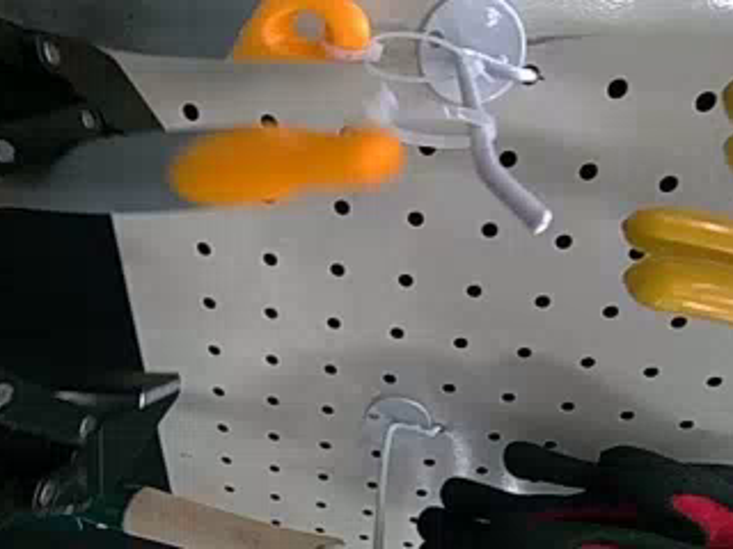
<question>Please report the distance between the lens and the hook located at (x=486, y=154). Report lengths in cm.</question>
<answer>8.9 cm.</answer>
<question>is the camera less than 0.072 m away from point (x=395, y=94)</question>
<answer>No.</answer>
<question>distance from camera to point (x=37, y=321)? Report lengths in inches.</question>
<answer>10.3 in.</answer>
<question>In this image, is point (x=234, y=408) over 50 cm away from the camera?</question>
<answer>No.</answer>
